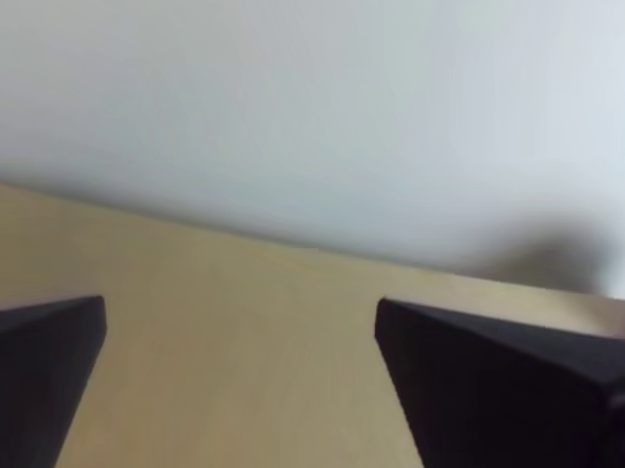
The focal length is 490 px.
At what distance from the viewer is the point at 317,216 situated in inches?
28.38

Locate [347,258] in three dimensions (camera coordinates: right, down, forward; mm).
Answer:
(44, 32, 621)

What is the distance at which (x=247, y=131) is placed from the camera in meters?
0.63

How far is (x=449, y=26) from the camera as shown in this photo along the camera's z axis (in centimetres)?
58.4

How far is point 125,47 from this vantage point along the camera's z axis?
0.54m

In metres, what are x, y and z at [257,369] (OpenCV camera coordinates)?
(-0.046, 0.121, 0.423)

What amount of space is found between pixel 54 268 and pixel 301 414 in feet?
0.90

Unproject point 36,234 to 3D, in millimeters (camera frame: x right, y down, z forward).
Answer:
(-293, 6, 465)

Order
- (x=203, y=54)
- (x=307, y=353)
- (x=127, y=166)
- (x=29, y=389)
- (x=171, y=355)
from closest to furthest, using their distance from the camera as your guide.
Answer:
(x=29, y=389) < (x=171, y=355) < (x=307, y=353) < (x=203, y=54) < (x=127, y=166)

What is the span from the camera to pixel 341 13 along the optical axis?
558mm

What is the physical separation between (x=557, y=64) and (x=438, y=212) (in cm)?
29.4

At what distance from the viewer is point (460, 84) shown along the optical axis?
634 millimetres

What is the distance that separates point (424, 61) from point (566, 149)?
303mm

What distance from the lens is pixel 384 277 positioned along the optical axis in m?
0.61

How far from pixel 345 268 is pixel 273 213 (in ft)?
0.53

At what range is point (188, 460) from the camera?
1.066 ft

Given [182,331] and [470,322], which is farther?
[182,331]

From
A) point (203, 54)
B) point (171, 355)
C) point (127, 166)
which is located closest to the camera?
point (171, 355)

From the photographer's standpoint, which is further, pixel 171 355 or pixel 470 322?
pixel 171 355

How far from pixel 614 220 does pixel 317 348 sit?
27.27 inches

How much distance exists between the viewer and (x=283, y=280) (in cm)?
54.4

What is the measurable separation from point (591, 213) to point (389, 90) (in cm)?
47.8

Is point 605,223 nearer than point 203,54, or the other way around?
point 203,54
